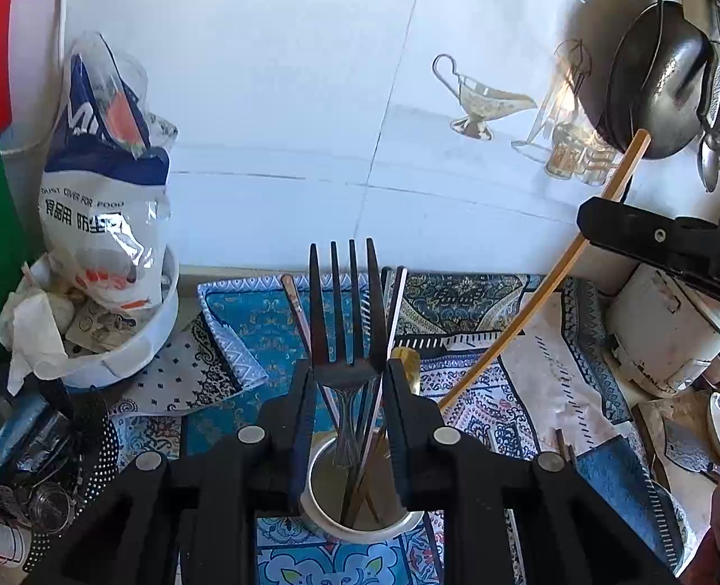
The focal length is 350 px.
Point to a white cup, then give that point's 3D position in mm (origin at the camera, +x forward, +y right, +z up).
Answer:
(359,511), at (240, 1, -179)

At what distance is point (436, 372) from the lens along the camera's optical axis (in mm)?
416

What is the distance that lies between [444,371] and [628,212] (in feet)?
1.148

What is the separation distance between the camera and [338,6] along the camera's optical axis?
0.729 feet

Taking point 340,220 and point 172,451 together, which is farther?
point 340,220

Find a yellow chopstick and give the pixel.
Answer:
[547,293]

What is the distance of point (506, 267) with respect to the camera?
19.15 inches

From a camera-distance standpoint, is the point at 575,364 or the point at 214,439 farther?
the point at 575,364

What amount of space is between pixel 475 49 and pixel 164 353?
457 mm

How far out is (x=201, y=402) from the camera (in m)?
0.316

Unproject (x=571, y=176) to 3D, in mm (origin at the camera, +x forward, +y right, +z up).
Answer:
(384, 288, 154)

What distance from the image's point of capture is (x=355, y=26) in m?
0.238

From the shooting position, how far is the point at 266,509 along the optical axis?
0.220 feet

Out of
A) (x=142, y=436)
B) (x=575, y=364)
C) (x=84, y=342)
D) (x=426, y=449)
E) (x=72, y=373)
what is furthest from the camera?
(x=575, y=364)

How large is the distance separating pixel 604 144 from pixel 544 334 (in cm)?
31.8

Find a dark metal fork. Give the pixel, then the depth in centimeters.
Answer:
(347, 375), 12.4 centimeters

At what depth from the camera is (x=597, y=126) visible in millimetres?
330

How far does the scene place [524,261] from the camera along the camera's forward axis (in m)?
0.485

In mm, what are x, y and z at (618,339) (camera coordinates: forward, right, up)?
(494, 471, -88)

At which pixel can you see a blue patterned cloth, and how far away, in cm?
(491, 405), 40.0 cm

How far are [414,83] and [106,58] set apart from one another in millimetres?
269
